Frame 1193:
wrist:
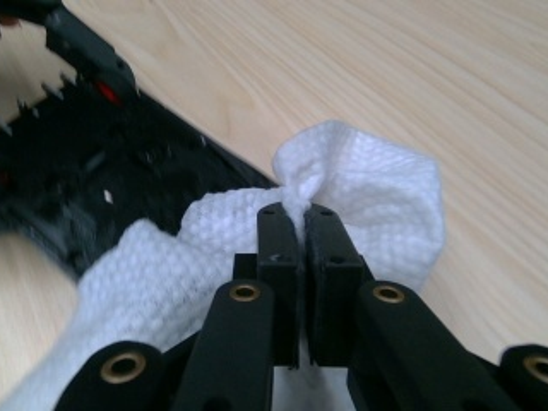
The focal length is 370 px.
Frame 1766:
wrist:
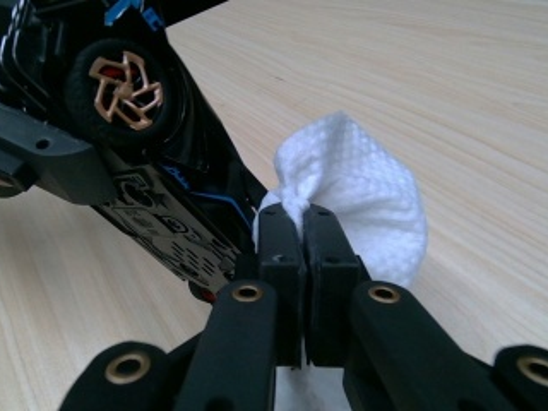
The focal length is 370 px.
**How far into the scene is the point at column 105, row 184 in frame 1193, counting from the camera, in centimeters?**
13.2

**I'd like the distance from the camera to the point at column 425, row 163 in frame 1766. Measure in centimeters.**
23.6

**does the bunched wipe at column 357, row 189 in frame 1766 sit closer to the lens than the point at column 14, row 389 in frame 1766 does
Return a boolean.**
true

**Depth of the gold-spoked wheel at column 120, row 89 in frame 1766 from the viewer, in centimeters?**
9.1

